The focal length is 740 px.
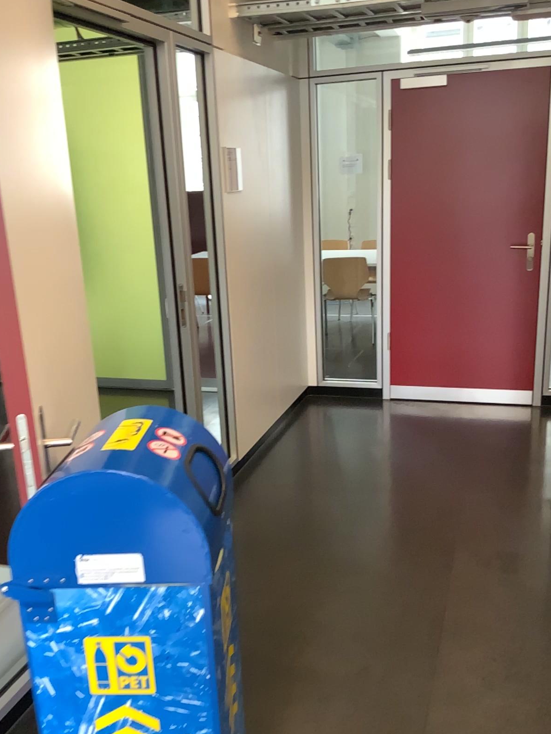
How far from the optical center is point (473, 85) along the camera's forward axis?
15.0 feet

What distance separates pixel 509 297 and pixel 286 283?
1.45m

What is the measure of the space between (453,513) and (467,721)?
137cm

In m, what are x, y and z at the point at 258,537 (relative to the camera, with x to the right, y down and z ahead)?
(-0.08, 0.77, 3.32)

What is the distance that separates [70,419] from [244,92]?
2.77m

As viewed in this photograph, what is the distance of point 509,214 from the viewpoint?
471cm

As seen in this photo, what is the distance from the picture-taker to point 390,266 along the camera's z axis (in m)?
4.99

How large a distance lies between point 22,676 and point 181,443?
128 centimetres

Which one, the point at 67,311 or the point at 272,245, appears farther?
the point at 272,245

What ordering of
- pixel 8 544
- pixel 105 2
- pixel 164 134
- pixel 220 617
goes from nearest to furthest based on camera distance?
pixel 8 544 → pixel 220 617 → pixel 105 2 → pixel 164 134

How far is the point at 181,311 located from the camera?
10.9 feet

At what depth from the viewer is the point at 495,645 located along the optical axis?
2474mm

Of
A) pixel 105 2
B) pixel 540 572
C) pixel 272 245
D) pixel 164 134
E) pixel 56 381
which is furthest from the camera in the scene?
pixel 272 245

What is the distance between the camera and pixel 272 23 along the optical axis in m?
3.90

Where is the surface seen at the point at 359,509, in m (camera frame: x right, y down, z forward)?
(0.40, 0.68, 3.53)

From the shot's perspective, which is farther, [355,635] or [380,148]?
[380,148]

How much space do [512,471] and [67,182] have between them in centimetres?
279

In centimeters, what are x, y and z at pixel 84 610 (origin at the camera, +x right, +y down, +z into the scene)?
(-36, 46, 138)

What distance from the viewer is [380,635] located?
2.56 m

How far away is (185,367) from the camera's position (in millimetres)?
3368

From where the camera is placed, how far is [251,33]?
4.10 metres

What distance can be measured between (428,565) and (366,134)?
119 inches

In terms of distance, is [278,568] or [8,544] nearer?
[8,544]
